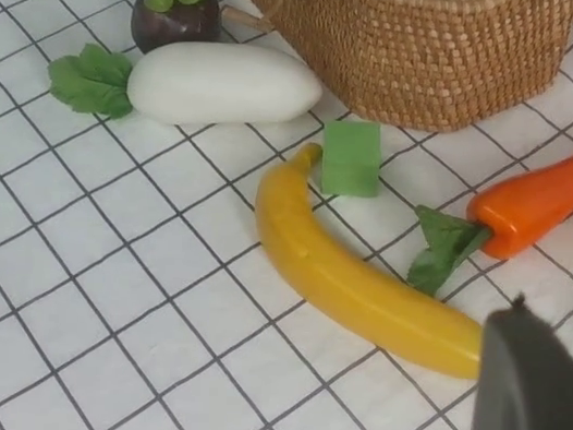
Prompt: To get to the basket @ (430, 47) in this view, which way must the white vegetable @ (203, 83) slide, left or right?
Response: right

Prompt: Toward which side of the frame must the basket @ (430, 47) be moved to get to the carrot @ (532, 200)? Say left or right.
Response: right

Prompt: Given a 3 centimeters finger opening, is the white vegetable too wide?
Response: yes

Prompt: To get the basket @ (430, 47) onto the carrot, is the required image direction down or up?
Response: down

Prompt: To bring the white vegetable over to the carrot, does the robot need to move it down or up in the image?
Response: down

